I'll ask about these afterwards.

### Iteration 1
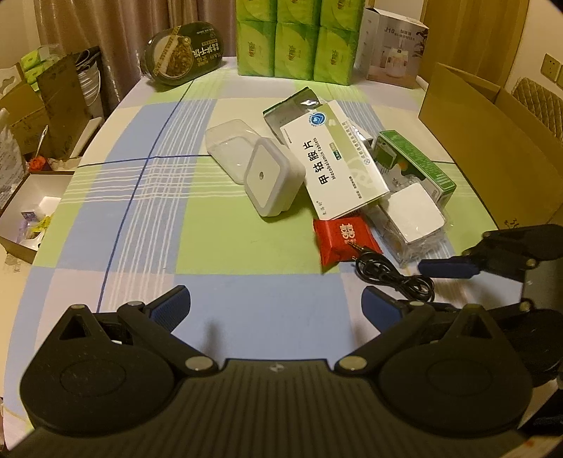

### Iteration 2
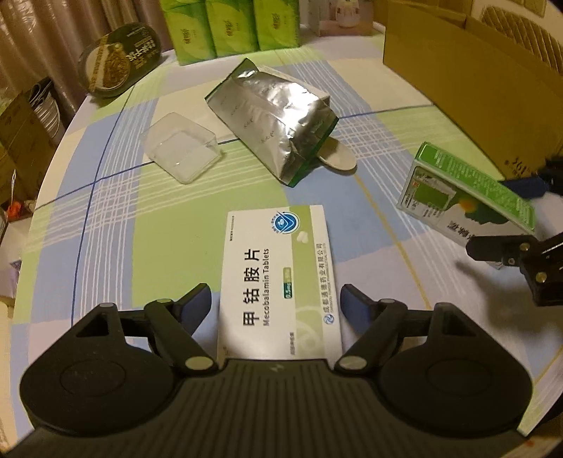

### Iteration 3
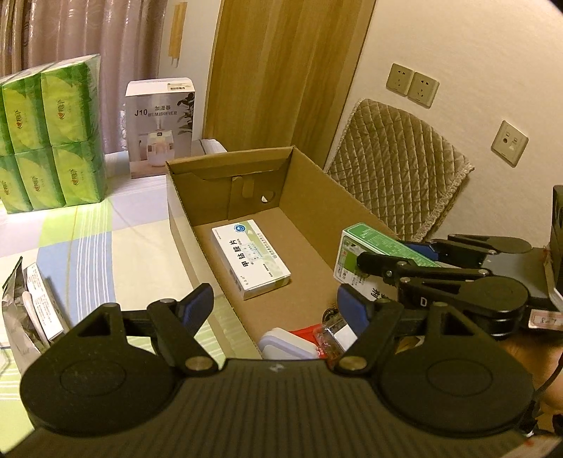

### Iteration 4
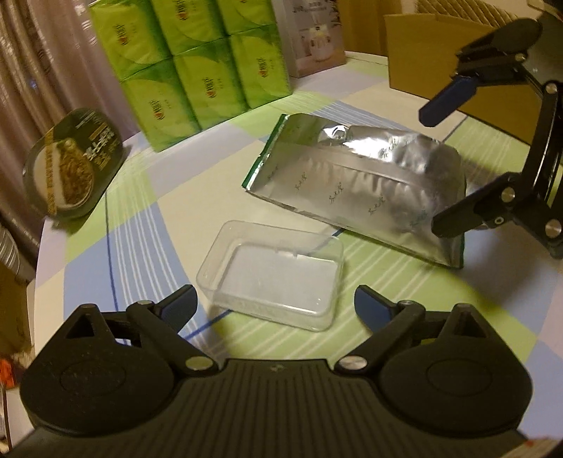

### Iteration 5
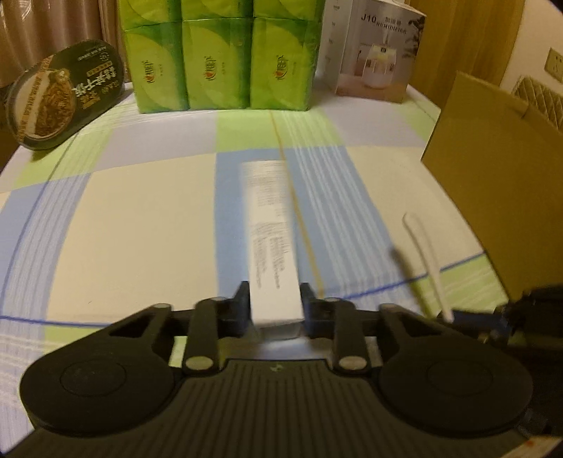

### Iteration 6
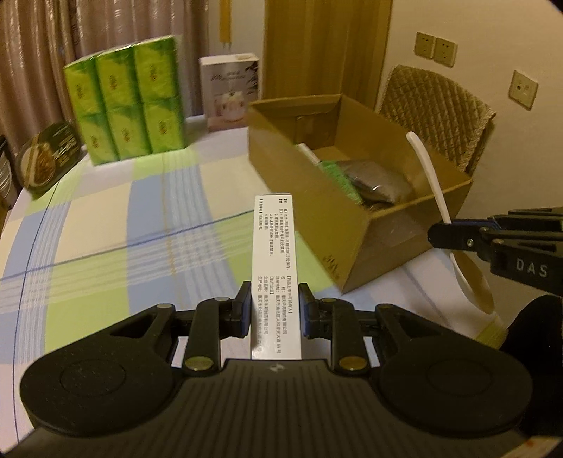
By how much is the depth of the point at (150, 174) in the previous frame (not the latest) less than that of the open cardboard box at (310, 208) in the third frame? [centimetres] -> 17.9 centimetres
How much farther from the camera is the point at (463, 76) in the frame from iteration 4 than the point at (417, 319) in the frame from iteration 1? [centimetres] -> 5.2 centimetres
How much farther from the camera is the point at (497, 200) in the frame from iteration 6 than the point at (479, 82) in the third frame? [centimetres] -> 14.8 centimetres
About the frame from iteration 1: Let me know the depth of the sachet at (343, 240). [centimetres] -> approximately 22.5 centimetres
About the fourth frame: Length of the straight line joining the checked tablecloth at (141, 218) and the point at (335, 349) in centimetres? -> approximately 23.8 centimetres
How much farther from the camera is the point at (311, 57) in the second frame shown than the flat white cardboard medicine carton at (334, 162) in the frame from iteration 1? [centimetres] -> 15.2 centimetres
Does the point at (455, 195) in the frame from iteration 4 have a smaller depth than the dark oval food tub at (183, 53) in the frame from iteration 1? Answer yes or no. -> yes
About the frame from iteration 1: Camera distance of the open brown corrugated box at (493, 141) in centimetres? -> approximately 25.7 centimetres
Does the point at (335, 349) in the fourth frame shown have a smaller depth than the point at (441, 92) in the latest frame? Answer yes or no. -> yes
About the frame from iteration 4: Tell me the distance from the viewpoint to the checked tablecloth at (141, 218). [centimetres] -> approximately 26.5 centimetres
